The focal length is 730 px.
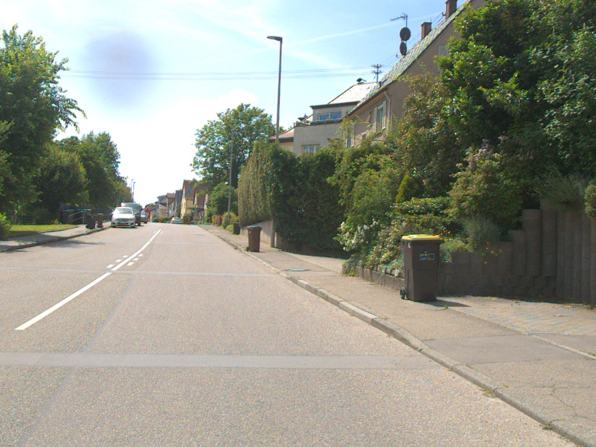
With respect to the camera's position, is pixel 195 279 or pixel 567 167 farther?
pixel 195 279

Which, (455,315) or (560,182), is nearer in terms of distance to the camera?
(455,315)

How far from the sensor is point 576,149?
1334cm

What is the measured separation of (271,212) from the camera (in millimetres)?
30137

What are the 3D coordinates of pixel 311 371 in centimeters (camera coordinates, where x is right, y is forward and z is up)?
(13, 722, -140)

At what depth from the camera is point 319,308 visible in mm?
12191

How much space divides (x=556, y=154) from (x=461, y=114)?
96.2 inches

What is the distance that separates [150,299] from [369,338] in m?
4.92

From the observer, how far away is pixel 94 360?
7.56 metres

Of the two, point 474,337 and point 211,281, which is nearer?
point 474,337

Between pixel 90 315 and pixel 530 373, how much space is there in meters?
6.49

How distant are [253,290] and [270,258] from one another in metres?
9.47

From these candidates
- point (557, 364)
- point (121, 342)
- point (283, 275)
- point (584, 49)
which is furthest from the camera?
point (283, 275)

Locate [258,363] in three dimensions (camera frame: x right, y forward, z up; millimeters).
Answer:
(-417, 7610, -1393)

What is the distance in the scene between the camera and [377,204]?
57.5 ft

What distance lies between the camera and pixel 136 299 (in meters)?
12.7

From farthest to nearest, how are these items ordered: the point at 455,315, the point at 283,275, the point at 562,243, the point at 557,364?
the point at 283,275, the point at 562,243, the point at 455,315, the point at 557,364

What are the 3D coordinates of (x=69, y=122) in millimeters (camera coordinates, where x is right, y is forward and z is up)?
(-11030, 34497, 4672)

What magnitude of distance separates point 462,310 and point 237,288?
535 centimetres

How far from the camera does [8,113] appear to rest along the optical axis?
31680 millimetres

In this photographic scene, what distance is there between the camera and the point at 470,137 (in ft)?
50.2

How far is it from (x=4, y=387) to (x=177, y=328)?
11.8ft

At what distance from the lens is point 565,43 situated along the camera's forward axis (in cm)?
1336
